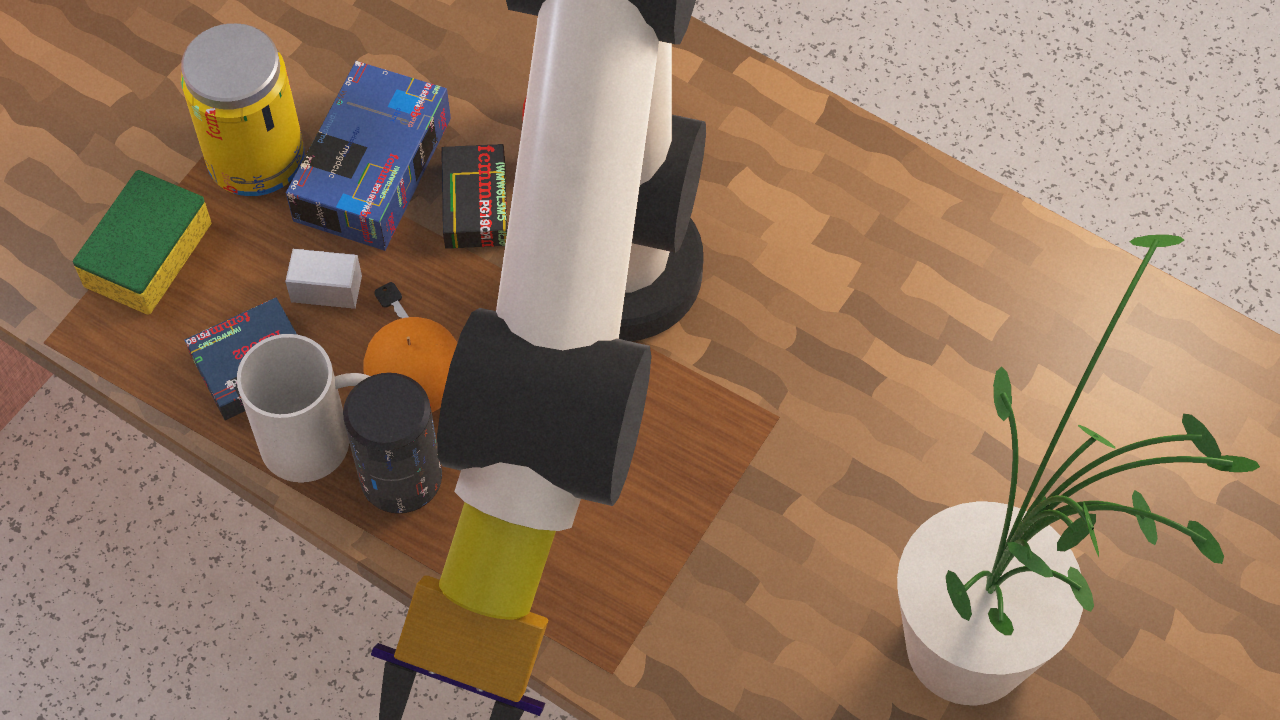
Question: From this vantage point, how far off is the box at pixel column 369, row 155, in cm? Leave out the unit.
Answer: 183

Question: Say the depth of the mug at pixel column 292, row 388. Use cm. Leave out the unit.
Answer: 173

Question: Can you tell if the key at pixel column 391, row 298 is more than 100 centimetres away from the camera? Yes or no?
Answer: Yes

Question: From where the camera stands, is the jar at pixel column 242, row 109 or the spot at column 119, row 651 closer?
Answer: jar at pixel column 242, row 109

Question: Which sits in front relative to the camera, the spot at column 621, row 679 or the spot at column 565, row 270?
Answer: spot at column 565, row 270

Question: I'd like the distance from the camera to the spot at column 373, row 242. Use cm. Leave out the unit.
Answer: 183

